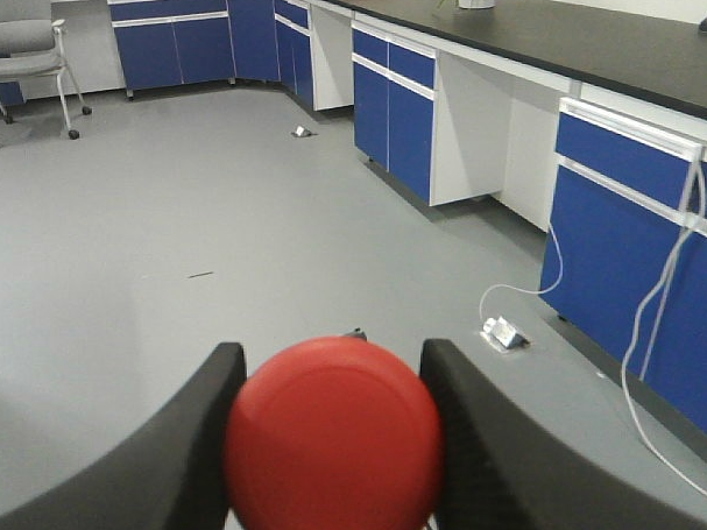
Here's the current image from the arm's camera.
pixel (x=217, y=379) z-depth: 9.9 cm.
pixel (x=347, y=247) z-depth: 216.9 cm.
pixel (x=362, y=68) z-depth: 255.7 cm.
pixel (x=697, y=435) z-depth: 139.7 cm.
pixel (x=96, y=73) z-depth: 407.2 cm.
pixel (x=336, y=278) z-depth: 198.7 cm.
